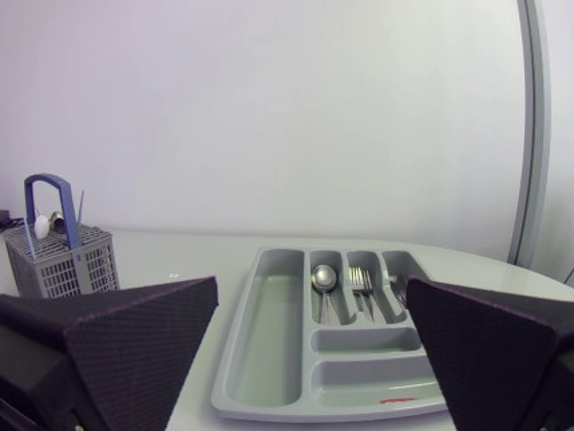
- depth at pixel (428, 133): 0.74 m
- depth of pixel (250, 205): 0.81 m
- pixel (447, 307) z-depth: 0.07 m
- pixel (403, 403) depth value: 0.22 m
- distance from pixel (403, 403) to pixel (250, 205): 0.65 m
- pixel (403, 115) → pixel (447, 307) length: 0.77 m
